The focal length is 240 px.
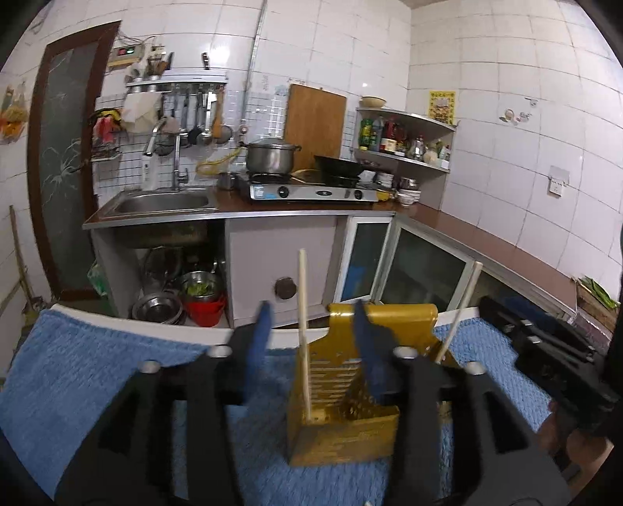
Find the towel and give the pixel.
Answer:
(97, 370)

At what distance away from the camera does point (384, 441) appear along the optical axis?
14.9 centimetres

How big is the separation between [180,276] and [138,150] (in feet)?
2.502

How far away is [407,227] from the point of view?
4.003 ft

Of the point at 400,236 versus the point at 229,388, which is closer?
the point at 229,388

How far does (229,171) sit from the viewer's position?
4.274 feet

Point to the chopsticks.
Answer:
(304, 331)

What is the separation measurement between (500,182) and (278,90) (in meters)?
1.520

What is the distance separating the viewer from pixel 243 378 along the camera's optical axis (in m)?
0.067

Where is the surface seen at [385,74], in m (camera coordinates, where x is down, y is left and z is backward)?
(-1.402, -0.599, -1.498)

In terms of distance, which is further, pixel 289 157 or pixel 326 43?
pixel 326 43

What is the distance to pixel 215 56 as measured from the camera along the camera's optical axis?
97.7 cm

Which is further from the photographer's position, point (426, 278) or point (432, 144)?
point (432, 144)

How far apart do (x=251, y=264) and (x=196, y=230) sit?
0.961ft

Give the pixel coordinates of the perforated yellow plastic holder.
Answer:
(343, 420)

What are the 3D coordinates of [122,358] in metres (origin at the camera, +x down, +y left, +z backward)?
(0.157, 0.268, -0.235)

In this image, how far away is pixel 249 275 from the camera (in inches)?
42.73

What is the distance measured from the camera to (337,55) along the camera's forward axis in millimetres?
1283

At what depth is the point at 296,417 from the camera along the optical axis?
149 mm

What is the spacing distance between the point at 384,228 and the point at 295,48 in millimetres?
1292
